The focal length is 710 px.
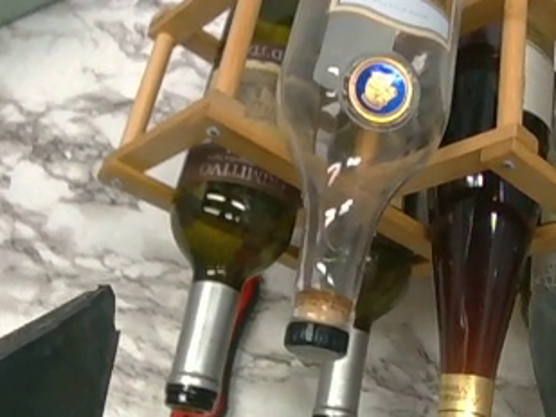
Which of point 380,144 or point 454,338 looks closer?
point 380,144

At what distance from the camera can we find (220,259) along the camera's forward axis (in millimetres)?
402

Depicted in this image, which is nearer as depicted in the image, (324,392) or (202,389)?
(202,389)

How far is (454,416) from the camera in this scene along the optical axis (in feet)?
1.21

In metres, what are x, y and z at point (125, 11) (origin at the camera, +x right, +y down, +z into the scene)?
(-0.151, -0.196, 0.719)

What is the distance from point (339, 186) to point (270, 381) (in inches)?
10.04

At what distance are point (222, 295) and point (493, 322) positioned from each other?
152 mm

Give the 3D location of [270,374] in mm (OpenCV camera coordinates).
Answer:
(-5, 126, 540)

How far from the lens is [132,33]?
2.316 feet

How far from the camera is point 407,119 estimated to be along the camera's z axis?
1.056ft

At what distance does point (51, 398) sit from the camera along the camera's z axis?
0.396 feet

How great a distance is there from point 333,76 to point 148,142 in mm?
132

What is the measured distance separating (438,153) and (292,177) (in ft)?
0.27

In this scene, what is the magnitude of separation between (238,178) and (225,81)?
0.06 m

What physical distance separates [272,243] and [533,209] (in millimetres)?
155

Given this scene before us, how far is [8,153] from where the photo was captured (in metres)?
0.66

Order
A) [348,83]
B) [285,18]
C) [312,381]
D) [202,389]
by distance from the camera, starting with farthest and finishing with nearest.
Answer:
[312,381] > [285,18] > [202,389] > [348,83]

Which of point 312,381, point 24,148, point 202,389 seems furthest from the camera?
point 24,148

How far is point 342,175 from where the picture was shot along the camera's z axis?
32.8 centimetres

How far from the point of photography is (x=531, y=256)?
456 millimetres

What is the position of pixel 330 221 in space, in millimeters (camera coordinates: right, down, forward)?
(25, 6, 326)

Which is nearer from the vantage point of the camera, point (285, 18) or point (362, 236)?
point (362, 236)

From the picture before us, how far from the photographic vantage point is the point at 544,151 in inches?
16.20
